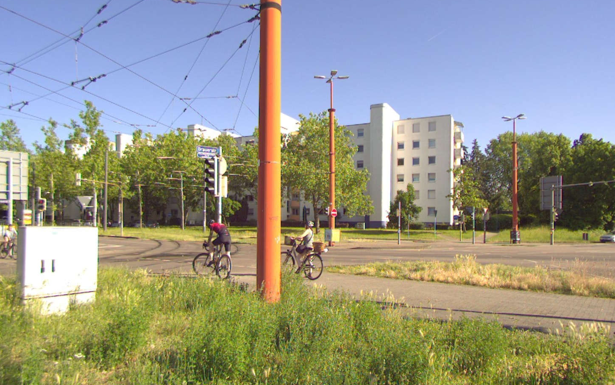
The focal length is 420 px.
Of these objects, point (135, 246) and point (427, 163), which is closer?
point (135, 246)

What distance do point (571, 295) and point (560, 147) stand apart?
263 ft

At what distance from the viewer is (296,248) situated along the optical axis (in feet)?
39.6

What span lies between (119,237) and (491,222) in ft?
173

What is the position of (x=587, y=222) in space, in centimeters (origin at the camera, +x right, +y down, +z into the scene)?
(3931, 408, 6002)

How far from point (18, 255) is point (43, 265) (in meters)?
0.38

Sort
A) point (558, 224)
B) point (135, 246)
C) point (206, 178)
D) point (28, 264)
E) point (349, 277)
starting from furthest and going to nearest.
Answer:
point (558, 224), point (135, 246), point (206, 178), point (349, 277), point (28, 264)

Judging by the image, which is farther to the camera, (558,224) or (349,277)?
(558,224)

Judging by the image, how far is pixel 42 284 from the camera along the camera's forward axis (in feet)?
21.0

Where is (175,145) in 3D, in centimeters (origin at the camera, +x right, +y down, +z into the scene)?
(-1753, -590, 5501)

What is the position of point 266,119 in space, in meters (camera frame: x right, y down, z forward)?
(-0.75, -1.27, 7.64)

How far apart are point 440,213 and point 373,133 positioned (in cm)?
1711

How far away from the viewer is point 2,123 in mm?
54128

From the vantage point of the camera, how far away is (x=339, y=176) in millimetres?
53904

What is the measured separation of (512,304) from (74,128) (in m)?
46.7

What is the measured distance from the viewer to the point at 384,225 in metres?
69.6

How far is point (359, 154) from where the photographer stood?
77438 mm

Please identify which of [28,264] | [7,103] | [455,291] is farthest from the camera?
[7,103]

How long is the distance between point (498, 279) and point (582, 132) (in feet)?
273

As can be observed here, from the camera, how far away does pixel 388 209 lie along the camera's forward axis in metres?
60.9

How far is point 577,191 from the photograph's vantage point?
2311 inches

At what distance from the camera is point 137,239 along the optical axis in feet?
109

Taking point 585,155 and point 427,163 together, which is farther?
point 427,163
